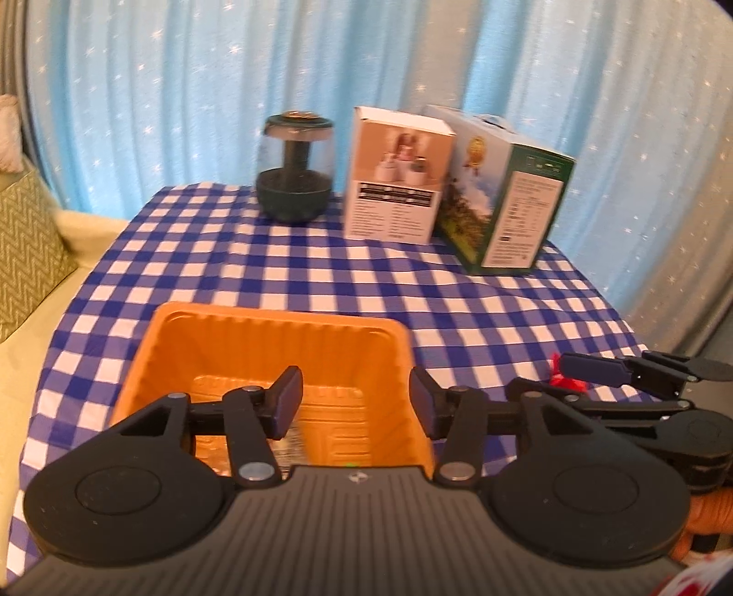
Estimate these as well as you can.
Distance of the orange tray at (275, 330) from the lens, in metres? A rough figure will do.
0.27 m
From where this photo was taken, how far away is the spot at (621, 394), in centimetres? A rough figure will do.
33 cm
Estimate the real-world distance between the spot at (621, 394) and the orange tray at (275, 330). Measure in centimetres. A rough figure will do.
43 cm
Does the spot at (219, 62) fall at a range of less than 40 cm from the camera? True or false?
false
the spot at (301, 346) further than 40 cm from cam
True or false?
false
